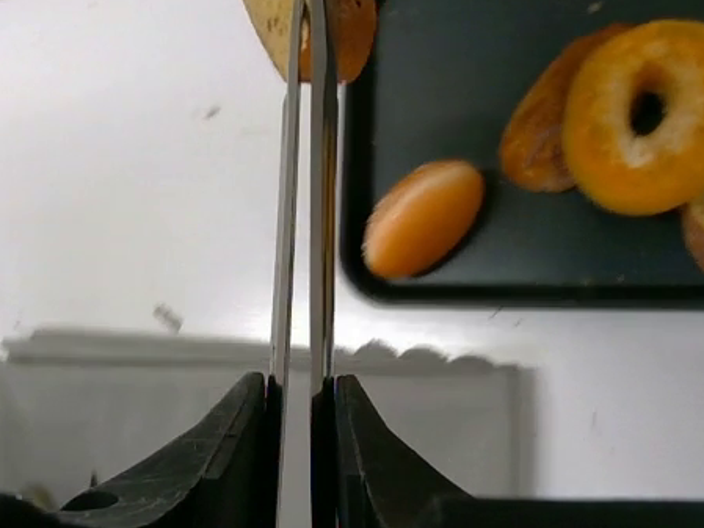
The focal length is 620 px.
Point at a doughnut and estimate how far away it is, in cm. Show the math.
Pixel: (684, 61)
Endpoints: (617, 37), (697, 195)
Span in pixels = √((697 - 617)² + (195 - 37)²) = 177 px
True span ≈ 9.1 cm
Distance from the camera = focal length × true span / span in pixels = 620 × 9.1 / 177 = 31.9 cm
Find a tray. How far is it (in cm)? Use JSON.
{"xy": [479, 10], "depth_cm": 40.1}
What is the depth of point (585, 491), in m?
0.36
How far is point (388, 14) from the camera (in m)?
0.43
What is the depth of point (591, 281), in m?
0.36
